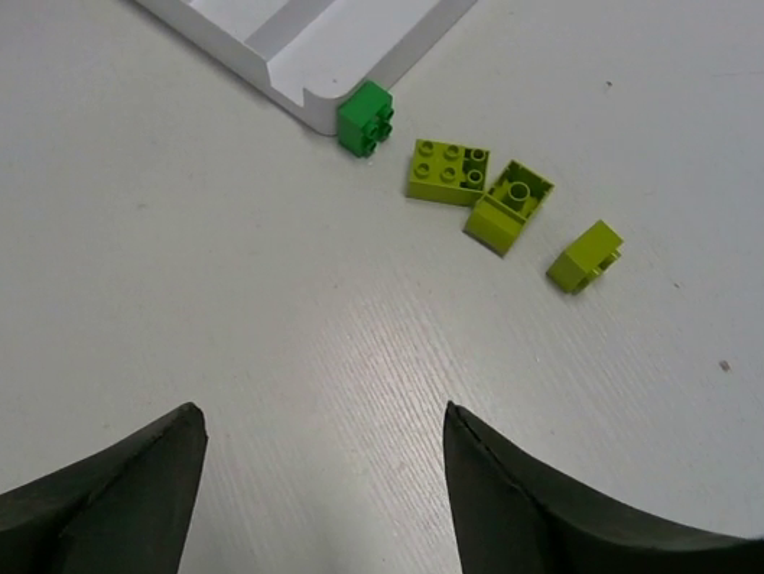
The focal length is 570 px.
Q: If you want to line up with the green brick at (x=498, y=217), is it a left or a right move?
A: right
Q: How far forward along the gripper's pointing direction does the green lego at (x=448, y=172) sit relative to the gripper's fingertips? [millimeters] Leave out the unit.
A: 228
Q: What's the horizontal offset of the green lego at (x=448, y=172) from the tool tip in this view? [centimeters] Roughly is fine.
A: right by 7
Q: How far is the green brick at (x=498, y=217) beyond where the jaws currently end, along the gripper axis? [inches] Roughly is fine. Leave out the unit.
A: 8
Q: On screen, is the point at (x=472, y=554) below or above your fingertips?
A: Below
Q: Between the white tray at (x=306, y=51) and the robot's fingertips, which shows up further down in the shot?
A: The robot's fingertips
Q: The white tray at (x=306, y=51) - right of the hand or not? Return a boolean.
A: False
